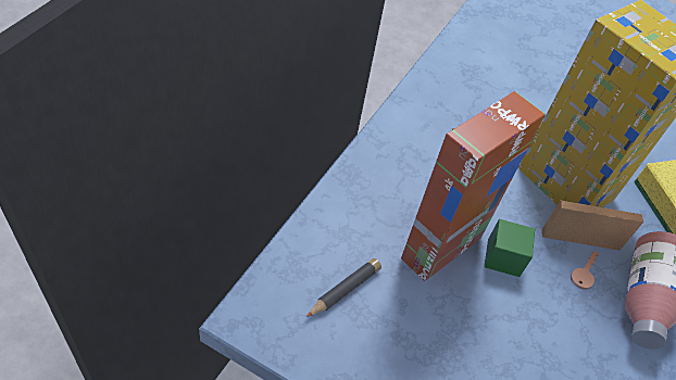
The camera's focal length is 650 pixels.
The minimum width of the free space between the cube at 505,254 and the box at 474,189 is 7 mm.
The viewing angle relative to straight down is 40°.
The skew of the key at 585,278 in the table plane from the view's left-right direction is 65°.
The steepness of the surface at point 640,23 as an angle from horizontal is 0°.
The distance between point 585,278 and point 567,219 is 65 mm.
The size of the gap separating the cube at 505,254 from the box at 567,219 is 31 mm.
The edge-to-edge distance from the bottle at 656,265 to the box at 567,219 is 8 mm.
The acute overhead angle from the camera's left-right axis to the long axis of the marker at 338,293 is 43°.
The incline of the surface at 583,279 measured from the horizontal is 2°.
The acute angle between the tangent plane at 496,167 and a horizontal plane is 90°.
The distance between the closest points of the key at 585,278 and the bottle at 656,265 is 33 mm.
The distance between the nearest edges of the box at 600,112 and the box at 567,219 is 17 mm.
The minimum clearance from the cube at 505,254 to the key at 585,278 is 54 mm.
